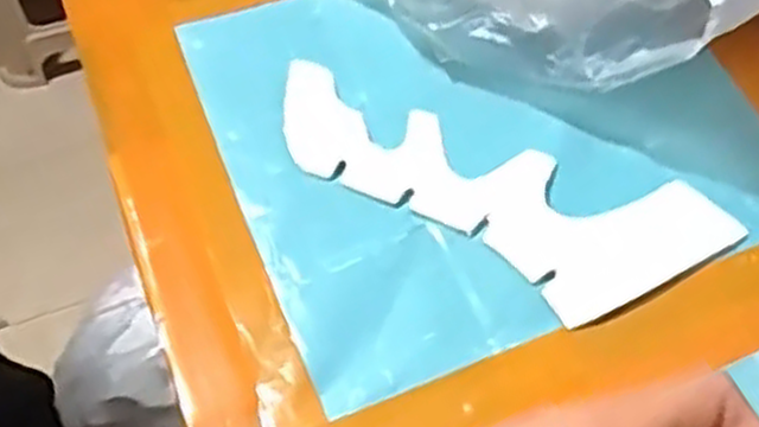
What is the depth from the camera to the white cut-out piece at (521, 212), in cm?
41.5
